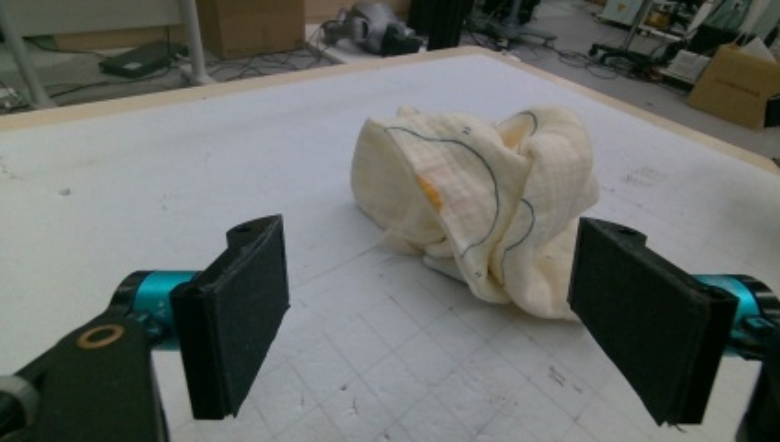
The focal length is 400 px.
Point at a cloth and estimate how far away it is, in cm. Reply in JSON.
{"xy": [479, 203], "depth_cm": 19.4}
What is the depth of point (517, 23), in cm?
337.2
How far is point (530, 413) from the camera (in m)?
0.166
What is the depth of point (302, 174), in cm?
28.0
